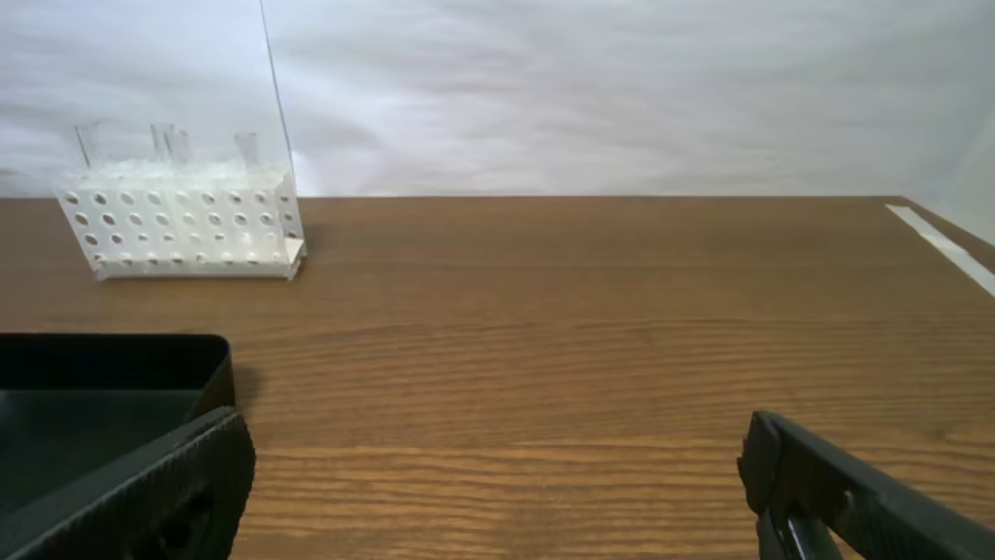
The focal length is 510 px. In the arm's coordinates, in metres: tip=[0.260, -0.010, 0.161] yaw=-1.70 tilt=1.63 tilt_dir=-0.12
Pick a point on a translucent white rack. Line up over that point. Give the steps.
Translucent white rack: pixel (167, 218)
Spot straight below the gripper: below the image
Gap right in the image ≈ -0.297 m
Gap up in the image ≈ 0.299 m
Image right, in the arm's axes = (cos(yaw), sin(yaw)) = (cos(-1.70), sin(-1.70)) = (-0.129, -0.992)
Image up, in the arm's axes = (-sin(yaw), cos(yaw)) = (0.992, -0.129)
Move = gap right * image right + gap up * image up = -0.297 * (-0.129, -0.992) + 0.299 * (0.992, -0.129) = (0.335, 0.256) m
Target = tip + move = (0.260, -0.010) + (0.335, 0.256) = (0.595, 0.246) m
Length of the move = sqrt(0.335^2 + 0.256^2) = 0.422 m
Lined up already (within 0.02 m)? 0.422 >= 0.02, so no
